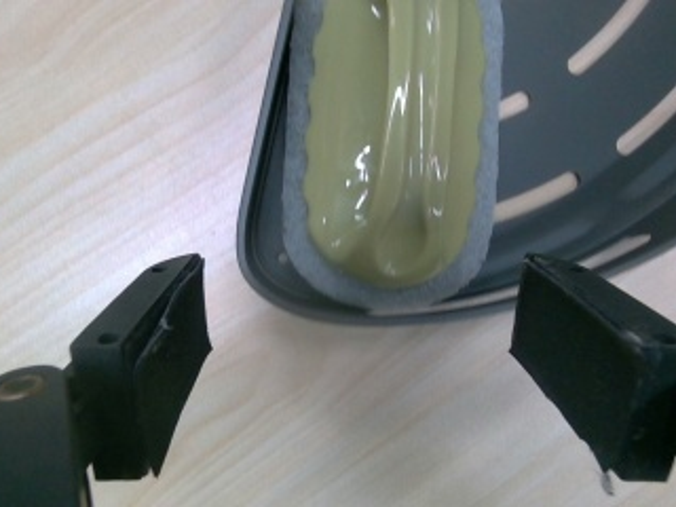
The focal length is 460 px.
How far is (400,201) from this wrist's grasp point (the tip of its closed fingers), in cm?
4.2

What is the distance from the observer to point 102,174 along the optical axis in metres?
0.184

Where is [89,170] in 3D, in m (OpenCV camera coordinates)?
(-0.103, -0.035, 0.184)

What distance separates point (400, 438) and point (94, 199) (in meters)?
0.165

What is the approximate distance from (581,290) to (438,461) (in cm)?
14.5

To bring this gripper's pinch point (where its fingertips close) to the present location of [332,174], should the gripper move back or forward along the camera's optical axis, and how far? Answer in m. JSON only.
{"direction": "forward", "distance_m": 0.038}

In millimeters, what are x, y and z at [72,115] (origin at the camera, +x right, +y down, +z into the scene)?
(-109, -57, 182)

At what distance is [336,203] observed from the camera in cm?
15.2

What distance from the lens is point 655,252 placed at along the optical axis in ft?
0.551

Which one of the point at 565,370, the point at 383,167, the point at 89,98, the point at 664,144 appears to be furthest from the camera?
the point at 664,144

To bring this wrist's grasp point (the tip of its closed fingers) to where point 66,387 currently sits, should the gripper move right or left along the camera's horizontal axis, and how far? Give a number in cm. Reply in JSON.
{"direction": "left", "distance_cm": 4.3}

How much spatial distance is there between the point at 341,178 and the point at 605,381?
9.7 centimetres

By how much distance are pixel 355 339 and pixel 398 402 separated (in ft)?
0.110

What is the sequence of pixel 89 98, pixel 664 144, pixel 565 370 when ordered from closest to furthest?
pixel 565 370 → pixel 89 98 → pixel 664 144

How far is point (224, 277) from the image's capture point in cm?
19.0

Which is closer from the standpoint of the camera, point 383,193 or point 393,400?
point 383,193

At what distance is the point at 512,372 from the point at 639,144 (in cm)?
11.2

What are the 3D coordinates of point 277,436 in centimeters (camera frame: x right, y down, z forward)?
(-2.6, 7.8, 19.5)

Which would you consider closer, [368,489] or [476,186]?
[476,186]

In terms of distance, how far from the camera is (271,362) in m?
0.193

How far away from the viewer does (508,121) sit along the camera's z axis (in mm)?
198

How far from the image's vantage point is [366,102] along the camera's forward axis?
14.6 cm

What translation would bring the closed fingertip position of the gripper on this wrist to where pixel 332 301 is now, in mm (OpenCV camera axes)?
(-6, 10, 57)

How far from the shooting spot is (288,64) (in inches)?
6.43

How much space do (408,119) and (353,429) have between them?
0.131 metres

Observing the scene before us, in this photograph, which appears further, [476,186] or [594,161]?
[594,161]

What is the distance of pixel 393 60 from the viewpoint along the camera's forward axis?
0.140 metres
